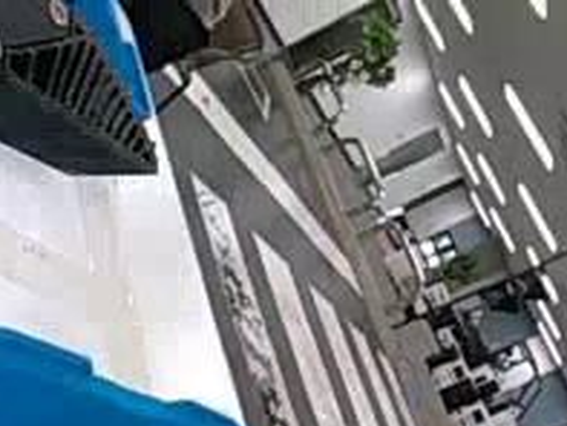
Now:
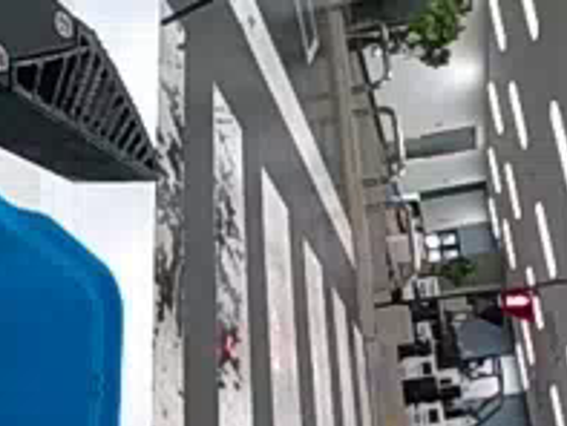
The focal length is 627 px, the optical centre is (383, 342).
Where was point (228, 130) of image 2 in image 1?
[215, 210]
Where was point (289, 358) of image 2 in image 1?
[329, 402]
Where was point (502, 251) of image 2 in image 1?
[498, 239]
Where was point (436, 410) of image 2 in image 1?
[478, 410]
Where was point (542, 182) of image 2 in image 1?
[518, 164]
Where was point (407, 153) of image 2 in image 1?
[381, 173]
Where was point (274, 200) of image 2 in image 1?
[272, 258]
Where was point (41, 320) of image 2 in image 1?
out of view
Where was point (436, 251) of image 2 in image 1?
[434, 257]
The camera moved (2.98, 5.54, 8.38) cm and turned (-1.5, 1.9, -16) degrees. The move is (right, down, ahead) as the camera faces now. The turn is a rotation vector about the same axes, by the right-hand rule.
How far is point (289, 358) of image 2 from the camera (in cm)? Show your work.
In image 1: (329, 402)
Lens distortion: small
Corrected for the turn = (329, 402) rotated by (1.5, -1.9, 16) degrees = (296, 366)
Disparity in y = 366 - 358 = 8 px, too small to triangulate
Estimated depth ≈ 385.4 cm
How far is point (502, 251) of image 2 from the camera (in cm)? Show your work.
In image 1: (498, 239)
Lens distortion: small
Corrected for the turn = (498, 239) rotated by (1.5, -1.9, 16) degrees = (503, 256)
Disparity in y = 256 - 251 = 5 px, too small to triangulate
Estimated depth ≈ 754.9 cm
